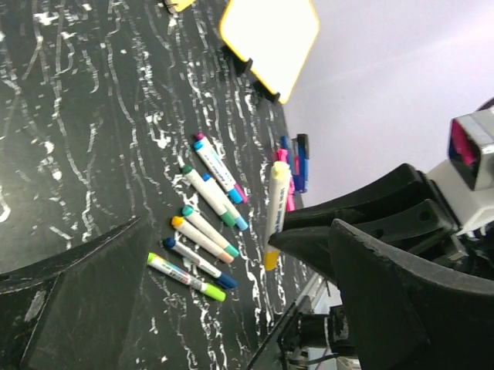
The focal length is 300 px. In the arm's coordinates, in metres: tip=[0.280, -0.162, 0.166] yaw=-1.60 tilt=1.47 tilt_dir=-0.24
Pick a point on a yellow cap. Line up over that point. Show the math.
Yellow cap: at (177, 221)
Spot straight below the gripper: (47, 257)
Error right in the image ≈ 0.122 m
Error up in the image ≈ 0.066 m
Image right, in the arm's axes = (cos(yaw), sin(yaw)) = (cos(-1.60), sin(-1.60)) = (-0.029, -1.000)
Image up, in the arm's axes = (-sin(yaw), cos(yaw)) = (1.000, -0.029)
Move = error right × image right + error up × image up = 0.122 × (-0.029, -1.000) + 0.066 × (1.000, -0.029) = (0.062, -0.124) m
Goal = tip + move = (0.280, -0.162) + (0.062, -0.124) = (0.342, -0.286) m
Length of the move = √(0.062² + (-0.124)²) = 0.139 m
Already lined up (within 0.02 m)? 0.139 ≥ 0.02, so no
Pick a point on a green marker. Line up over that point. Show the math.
Green marker: at (189, 173)
Spot straight below the gripper: (47, 257)
Error right in the image ≈ 0.132 m
Error up in the image ≈ 0.132 m
Image right, in the arm's axes = (cos(yaw), sin(yaw)) = (cos(-1.60), sin(-1.60)) = (-0.029, -1.000)
Image up, in the arm's axes = (-sin(yaw), cos(yaw)) = (1.000, -0.029)
Move = error right × image right + error up × image up = 0.132 × (-0.029, -1.000) + 0.132 × (1.000, -0.029) = (0.128, -0.136) m
Goal = tip + move = (0.280, -0.162) + (0.128, -0.136) = (0.408, -0.298) m
Length of the move = √(0.128² + (-0.136)²) = 0.187 m
Already lined up (within 0.02 m)? 0.187 ≥ 0.02, so no
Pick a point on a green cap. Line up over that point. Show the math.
Green cap: at (213, 292)
Spot straight below the gripper: (47, 257)
Error right in the image ≈ 0.198 m
Error up in the image ≈ 0.000 m
Image right, in the arm's axes = (cos(yaw), sin(yaw)) = (cos(-1.60), sin(-1.60)) = (-0.029, -1.000)
Image up, in the arm's axes = (-sin(yaw), cos(yaw)) = (1.000, -0.029)
Move = error right × image right + error up × image up = 0.198 × (-0.029, -1.000) + 0.000 × (1.000, -0.029) = (-0.006, -0.198) m
Goal = tip + move = (0.280, -0.162) + (-0.006, -0.198) = (0.274, -0.360) m
Length of the move = √((-0.006)² + (-0.198)²) = 0.198 m
Already lined up (within 0.02 m)? 0.198 ≥ 0.02, so no
